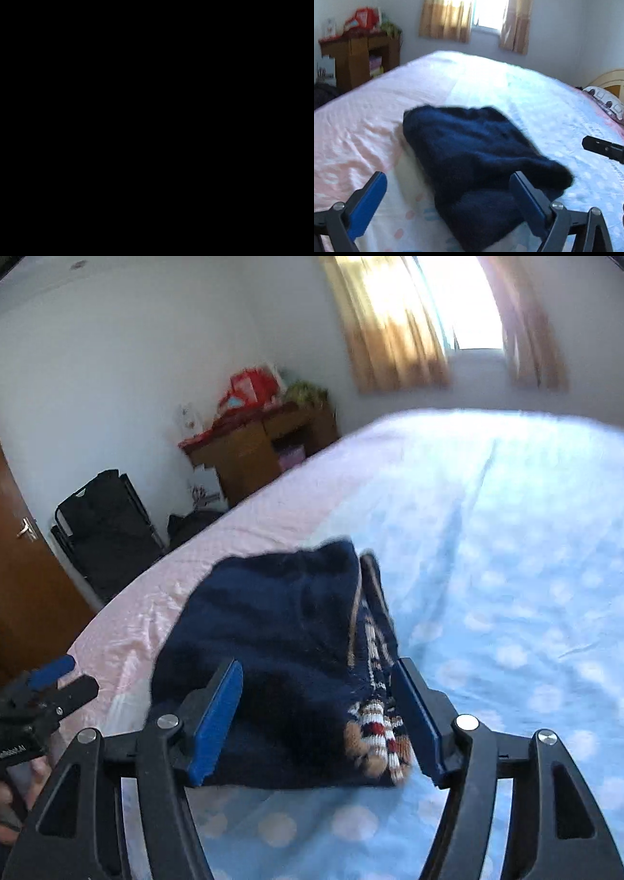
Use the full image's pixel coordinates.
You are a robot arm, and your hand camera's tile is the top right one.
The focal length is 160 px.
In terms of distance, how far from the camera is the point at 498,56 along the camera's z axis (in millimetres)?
2121

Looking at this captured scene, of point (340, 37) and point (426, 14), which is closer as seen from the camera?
point (340, 37)

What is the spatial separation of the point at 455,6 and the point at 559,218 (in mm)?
2443

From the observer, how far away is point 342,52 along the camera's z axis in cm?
115.4

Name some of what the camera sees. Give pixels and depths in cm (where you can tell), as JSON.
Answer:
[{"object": "bed", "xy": [336, 149], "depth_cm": 20.3}, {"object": "navy knitted sweater", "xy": [477, 154]}, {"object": "wooden cabinet", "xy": [358, 56], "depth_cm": 134.3}, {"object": "pillow", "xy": [606, 105]}]

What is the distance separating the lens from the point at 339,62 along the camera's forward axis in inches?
47.51

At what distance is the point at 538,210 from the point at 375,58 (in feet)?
7.677

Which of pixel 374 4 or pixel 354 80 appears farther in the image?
pixel 374 4

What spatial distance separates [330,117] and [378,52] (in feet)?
6.863

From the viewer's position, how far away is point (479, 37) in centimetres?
201.4

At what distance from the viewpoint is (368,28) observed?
1.562 meters

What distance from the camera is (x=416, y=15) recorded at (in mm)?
1857

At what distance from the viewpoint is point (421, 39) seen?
2.059 meters

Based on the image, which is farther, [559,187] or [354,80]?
[354,80]

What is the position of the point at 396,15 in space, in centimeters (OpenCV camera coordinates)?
(-107.9, -178.9, 184.4)

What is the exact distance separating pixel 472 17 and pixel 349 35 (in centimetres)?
166.4

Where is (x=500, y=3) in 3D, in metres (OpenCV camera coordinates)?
(0.535, -1.756, 1.744)

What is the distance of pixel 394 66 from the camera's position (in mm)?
2138
